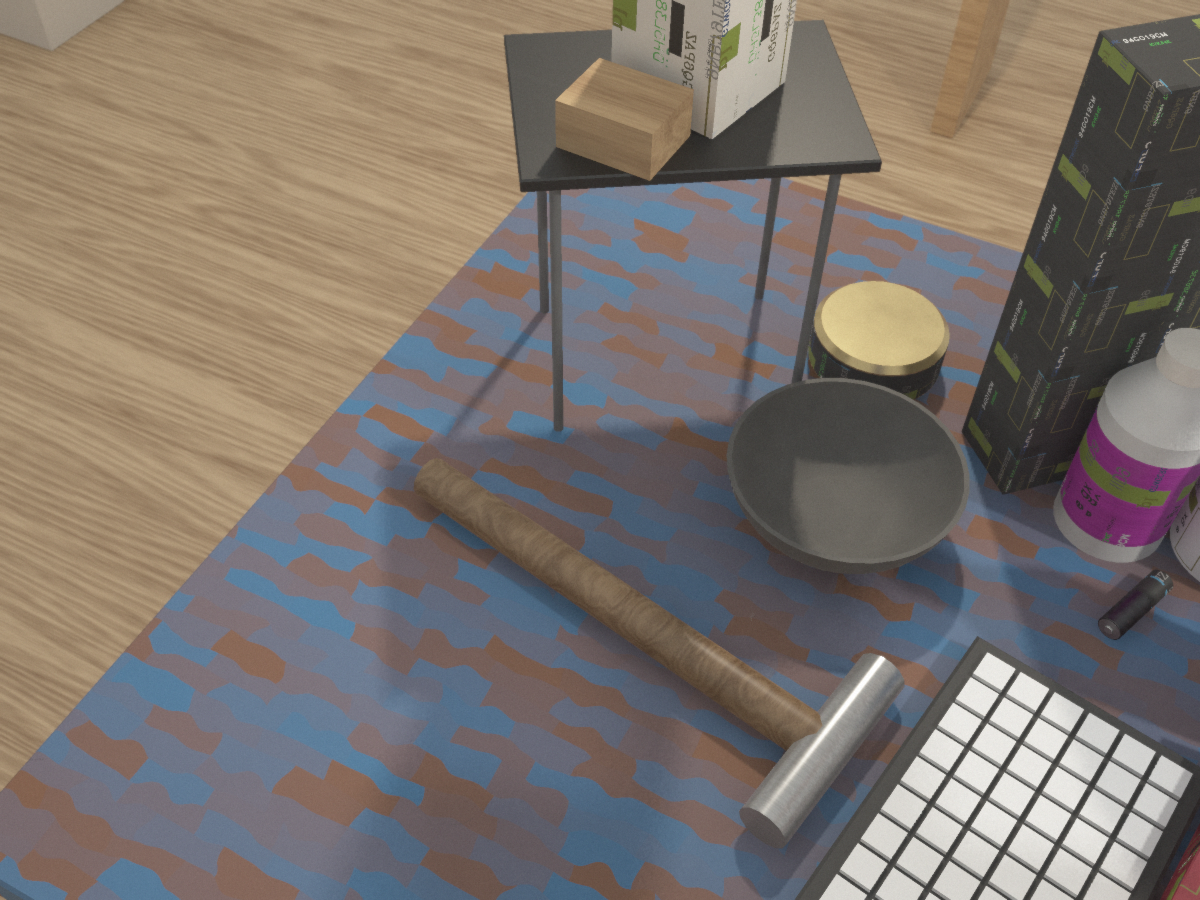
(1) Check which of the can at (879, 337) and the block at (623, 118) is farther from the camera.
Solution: can
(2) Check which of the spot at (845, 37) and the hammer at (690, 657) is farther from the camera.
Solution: spot at (845, 37)
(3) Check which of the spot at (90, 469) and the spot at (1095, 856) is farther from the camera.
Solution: spot at (90, 469)
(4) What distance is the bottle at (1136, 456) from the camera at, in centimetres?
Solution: 67.1
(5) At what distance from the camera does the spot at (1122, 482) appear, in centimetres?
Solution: 68.8
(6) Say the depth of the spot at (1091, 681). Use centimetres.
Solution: 68.1
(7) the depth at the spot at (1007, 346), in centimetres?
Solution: 72.1
